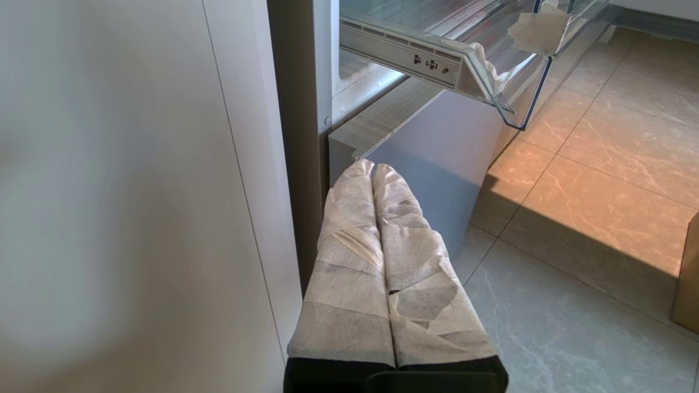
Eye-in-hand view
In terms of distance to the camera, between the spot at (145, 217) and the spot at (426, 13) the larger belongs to the spot at (426, 13).
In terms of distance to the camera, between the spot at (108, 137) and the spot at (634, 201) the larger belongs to the spot at (634, 201).
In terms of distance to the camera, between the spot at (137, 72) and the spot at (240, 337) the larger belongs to the spot at (240, 337).
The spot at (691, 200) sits 61.3 inches from the camera.
